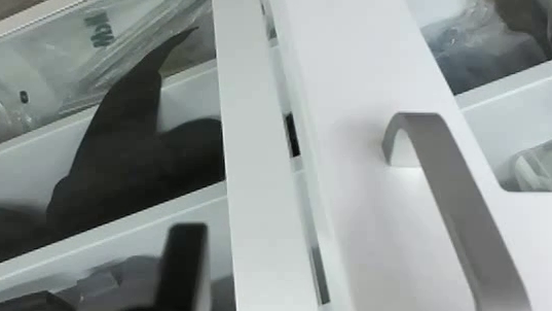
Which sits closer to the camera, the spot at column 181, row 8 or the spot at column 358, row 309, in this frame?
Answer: spot at column 358, row 309
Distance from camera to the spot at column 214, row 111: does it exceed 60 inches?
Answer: no
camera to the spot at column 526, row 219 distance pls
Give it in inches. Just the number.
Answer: 10.0
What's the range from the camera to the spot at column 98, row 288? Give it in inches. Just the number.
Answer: 31.2
